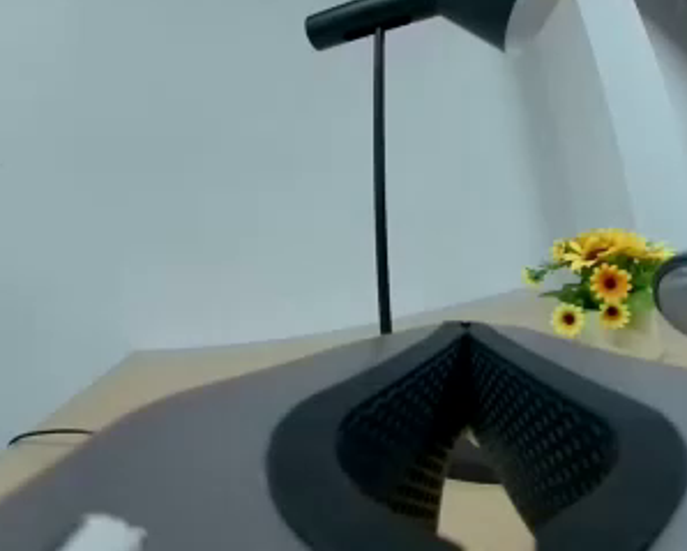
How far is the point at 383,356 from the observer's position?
0.321ft

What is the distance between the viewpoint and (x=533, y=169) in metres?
0.970

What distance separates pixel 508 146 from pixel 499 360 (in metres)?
1.054

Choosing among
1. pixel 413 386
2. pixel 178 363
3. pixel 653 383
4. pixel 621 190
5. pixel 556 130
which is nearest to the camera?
pixel 653 383

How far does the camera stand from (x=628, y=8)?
0.820m

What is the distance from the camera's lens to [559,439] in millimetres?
69

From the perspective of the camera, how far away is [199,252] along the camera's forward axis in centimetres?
78.1

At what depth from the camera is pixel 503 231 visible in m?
0.945

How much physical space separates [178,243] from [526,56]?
124.2 cm

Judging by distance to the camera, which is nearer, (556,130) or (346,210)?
(346,210)

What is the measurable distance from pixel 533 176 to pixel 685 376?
1.104 metres

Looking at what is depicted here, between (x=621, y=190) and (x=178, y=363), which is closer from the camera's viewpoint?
(x=178, y=363)

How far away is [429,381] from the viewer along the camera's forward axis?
96 millimetres

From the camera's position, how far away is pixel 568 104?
909 mm

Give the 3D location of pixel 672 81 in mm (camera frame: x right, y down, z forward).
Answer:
(1951, -1053, 1242)

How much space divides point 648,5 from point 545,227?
2057 millimetres

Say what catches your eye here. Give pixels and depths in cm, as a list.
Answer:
- lamp pole (379, 187): 32.5 cm

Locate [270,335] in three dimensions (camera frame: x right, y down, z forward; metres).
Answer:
(-0.157, 0.131, 0.818)
